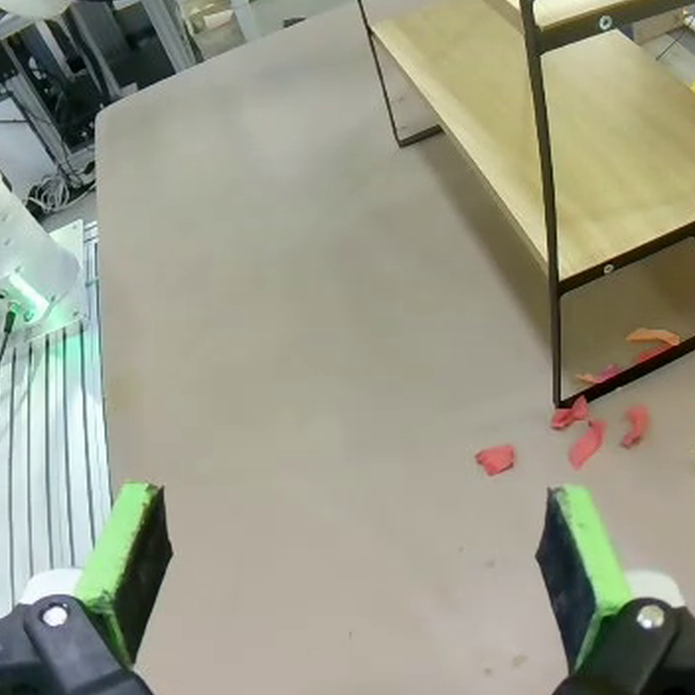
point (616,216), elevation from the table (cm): 16.0
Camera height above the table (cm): 51.9
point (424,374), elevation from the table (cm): 0.0
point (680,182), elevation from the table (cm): 15.9
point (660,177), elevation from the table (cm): 15.9
